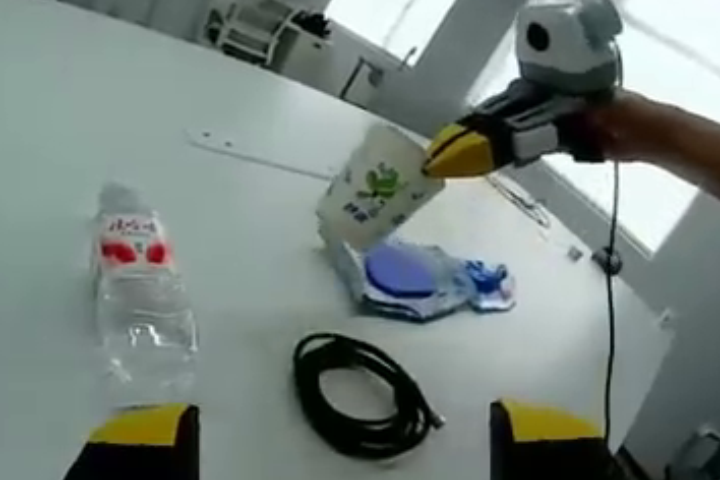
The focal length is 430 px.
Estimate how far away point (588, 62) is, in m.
0.260
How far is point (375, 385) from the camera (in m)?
0.335
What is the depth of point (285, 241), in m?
0.454
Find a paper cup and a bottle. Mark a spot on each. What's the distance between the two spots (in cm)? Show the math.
Paper cup: at (381, 188), depth ~ 30.3 cm
Bottle: at (141, 300), depth ~ 21.7 cm
Offset across the image ~ 15.4 cm
Depth offset = 30.3 - 21.7 = 8.6 cm
Straight-line distance = sqrt(offset across the image**2 + depth offset**2) = sqrt(15.4**2 + 8.6**2) = 17.6 cm
